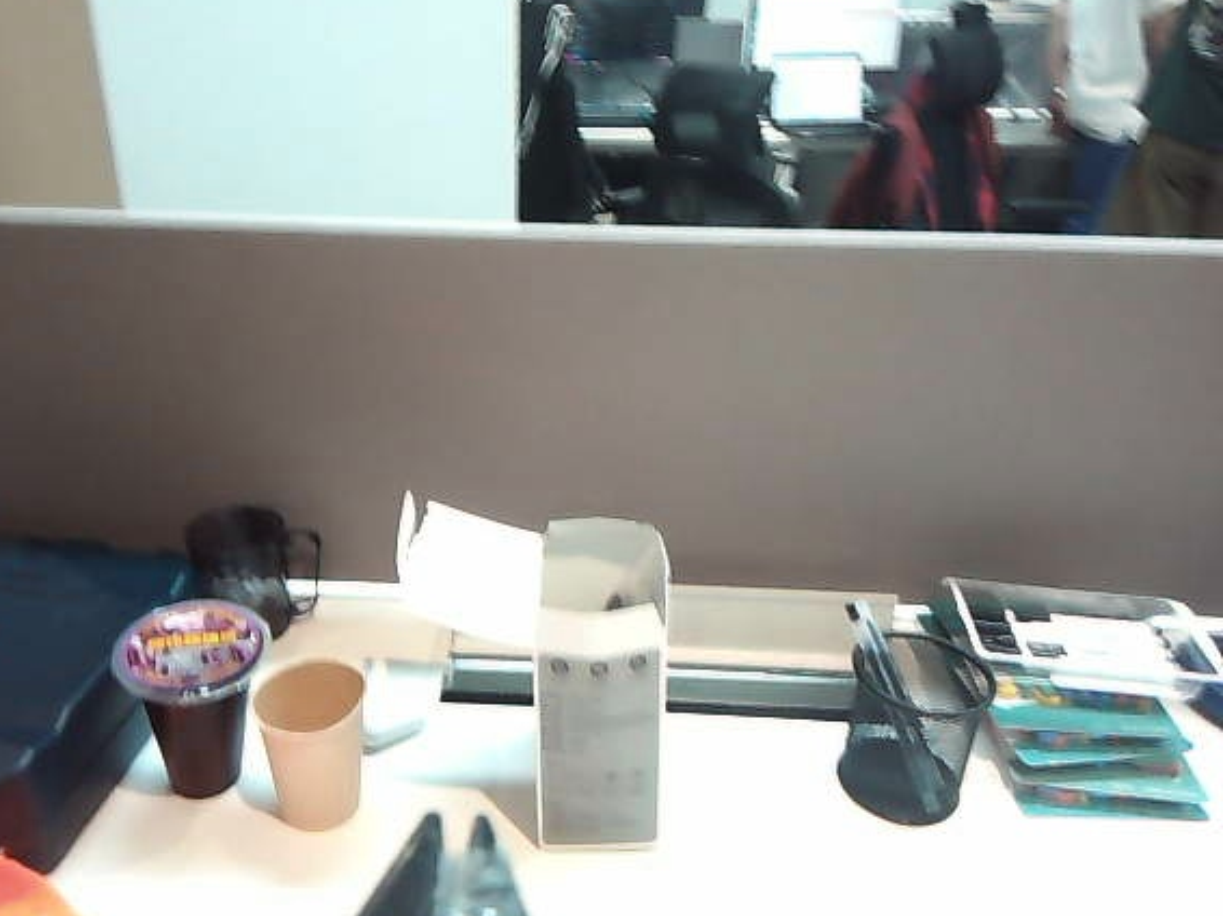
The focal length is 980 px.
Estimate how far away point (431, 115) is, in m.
1.957
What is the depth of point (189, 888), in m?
0.610
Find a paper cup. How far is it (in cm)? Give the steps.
Pixel: (307, 709)
Opposite edges: (308, 662), (308, 828)
Size in the image = 828 - 662 = 166 px
Real size ≈ 10.7 cm
Depth = focal length * real size / size in the image = 980 * 10.7 / 166 = 63.2 cm
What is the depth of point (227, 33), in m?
1.847
